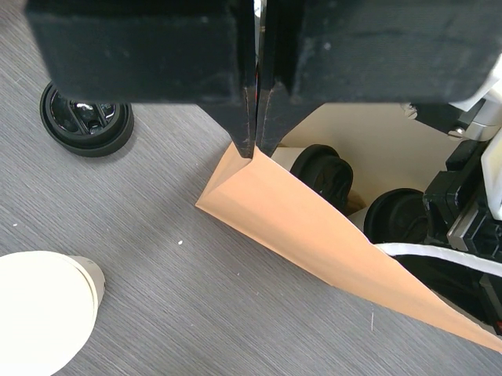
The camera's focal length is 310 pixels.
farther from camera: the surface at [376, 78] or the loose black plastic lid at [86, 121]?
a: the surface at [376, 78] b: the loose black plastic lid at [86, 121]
b
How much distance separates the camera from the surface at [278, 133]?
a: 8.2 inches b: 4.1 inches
b
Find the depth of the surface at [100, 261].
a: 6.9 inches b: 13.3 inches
b
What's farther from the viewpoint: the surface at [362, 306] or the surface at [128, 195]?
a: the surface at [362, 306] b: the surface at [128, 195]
a
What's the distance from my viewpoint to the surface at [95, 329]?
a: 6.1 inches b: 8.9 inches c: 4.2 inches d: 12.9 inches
d
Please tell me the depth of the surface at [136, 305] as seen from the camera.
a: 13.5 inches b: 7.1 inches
a
